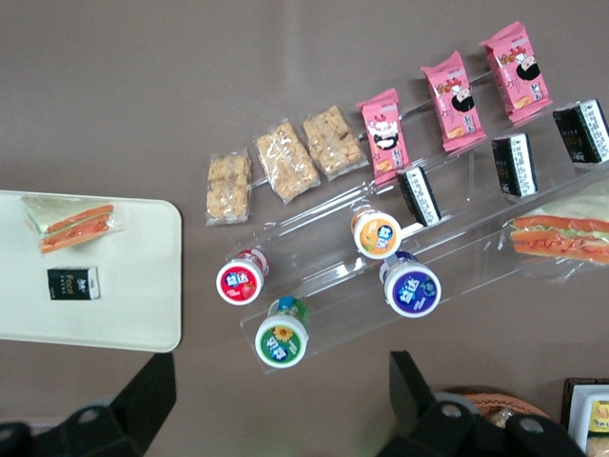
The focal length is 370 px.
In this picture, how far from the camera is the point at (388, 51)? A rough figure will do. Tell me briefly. Looks like 56 centimetres.
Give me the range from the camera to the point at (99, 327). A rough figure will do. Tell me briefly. Depth: 65 centimetres.
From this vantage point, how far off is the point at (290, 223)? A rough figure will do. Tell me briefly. Close to 60 centimetres.
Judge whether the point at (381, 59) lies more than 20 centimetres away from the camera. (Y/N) Y.
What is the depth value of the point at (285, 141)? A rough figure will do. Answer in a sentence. The depth is 55 centimetres.
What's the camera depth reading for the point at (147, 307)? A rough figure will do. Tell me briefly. 64 centimetres, roughly.
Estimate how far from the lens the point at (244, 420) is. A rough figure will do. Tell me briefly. Maybe 66 centimetres.
